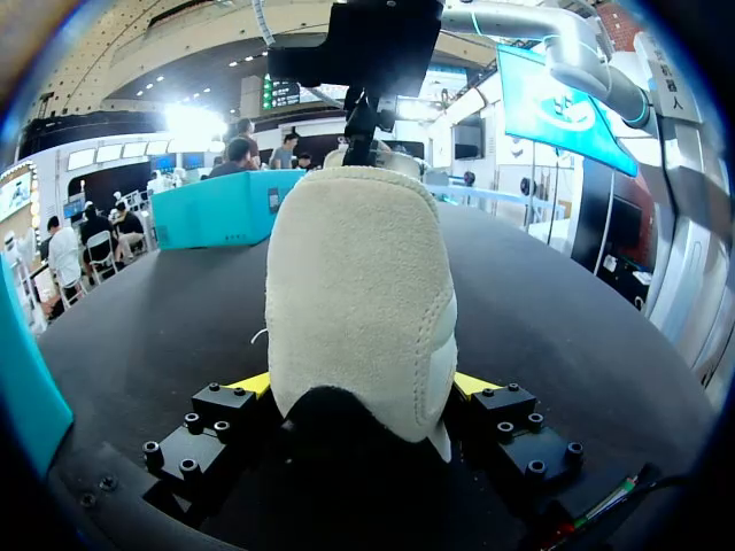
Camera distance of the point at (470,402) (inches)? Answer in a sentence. In this image, the depth of the point at (470,402) is roughly 3.0 inches.
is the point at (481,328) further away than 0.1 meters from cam Yes
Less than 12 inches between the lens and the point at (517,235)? No
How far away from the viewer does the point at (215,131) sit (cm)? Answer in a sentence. The point at (215,131) is at a depth of 472.9 centimeters.
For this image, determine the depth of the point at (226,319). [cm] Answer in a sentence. The camera sees the point at (226,319) at a depth of 20.4 centimeters.
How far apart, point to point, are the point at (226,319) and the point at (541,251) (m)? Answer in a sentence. The distance of the point at (226,319) from the point at (541,251) is about 0.552 meters.
